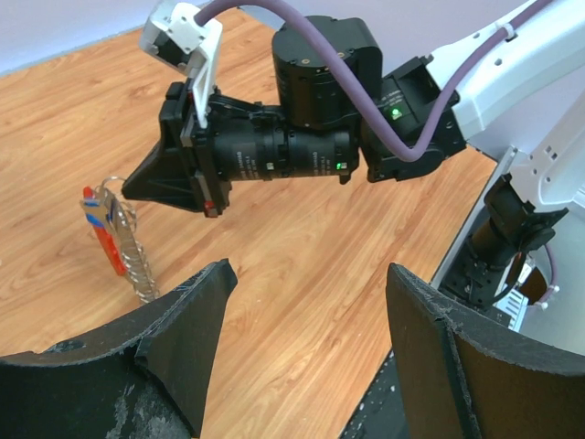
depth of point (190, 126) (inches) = 11.2
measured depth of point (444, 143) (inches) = 11.9
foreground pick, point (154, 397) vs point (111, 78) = point (154, 397)
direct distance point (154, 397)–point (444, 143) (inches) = 11.2
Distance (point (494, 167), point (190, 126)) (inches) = 25.2
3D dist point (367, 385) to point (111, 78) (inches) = 24.5
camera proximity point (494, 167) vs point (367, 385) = point (367, 385)
